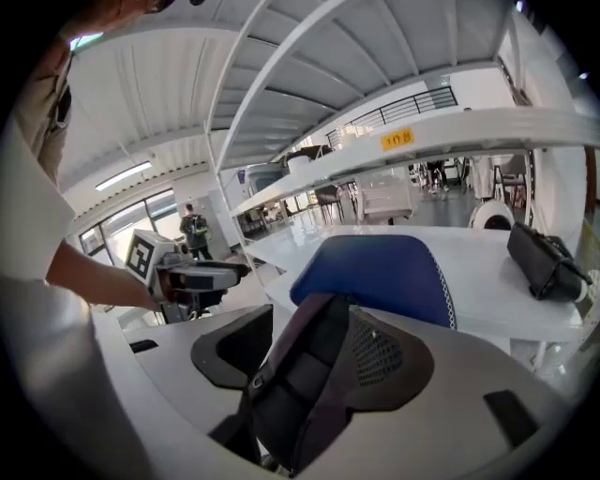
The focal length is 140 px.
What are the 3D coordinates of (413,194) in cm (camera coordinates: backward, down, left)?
(-91.1, -34.2, -82.1)

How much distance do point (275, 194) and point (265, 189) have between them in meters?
0.071

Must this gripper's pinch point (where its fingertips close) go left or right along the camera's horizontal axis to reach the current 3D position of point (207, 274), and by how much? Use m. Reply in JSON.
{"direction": "left", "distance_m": 0.135}

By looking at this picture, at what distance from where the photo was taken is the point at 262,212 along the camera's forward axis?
478.1 centimetres

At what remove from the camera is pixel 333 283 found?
358mm

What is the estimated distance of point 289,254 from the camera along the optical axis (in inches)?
33.98

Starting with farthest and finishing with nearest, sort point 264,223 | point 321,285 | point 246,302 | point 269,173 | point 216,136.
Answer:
point 264,223 → point 216,136 → point 246,302 → point 269,173 → point 321,285

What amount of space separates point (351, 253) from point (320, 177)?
21.3cm

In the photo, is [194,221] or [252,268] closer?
[252,268]

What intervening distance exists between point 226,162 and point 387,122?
6.659 m

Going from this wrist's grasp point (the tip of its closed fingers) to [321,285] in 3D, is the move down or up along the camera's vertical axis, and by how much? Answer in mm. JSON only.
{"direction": "down", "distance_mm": 77}

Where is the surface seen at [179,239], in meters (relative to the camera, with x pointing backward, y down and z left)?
(-3.403, 0.019, 3.826)

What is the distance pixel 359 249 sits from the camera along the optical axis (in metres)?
0.329

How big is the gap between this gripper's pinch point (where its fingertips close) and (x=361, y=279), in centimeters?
24.8

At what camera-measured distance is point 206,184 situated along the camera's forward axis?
3.606 meters

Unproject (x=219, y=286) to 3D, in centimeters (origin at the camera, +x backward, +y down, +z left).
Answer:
(-18.1, 6.9, 12.7)

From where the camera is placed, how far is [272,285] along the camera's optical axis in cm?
149.9

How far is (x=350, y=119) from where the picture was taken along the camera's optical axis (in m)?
5.277

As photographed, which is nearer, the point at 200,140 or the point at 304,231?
the point at 304,231

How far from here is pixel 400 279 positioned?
0.837 feet

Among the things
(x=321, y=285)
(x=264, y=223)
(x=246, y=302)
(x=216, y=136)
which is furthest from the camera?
(x=264, y=223)

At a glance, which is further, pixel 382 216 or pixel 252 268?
pixel 252 268

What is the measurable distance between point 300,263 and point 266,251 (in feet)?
1.439

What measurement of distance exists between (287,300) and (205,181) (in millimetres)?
4390

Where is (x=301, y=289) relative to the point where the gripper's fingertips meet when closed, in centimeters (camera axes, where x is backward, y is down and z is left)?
(-31.8, 10.3, 1.0)

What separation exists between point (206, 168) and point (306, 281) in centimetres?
486.6

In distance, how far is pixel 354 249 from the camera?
0.338 meters
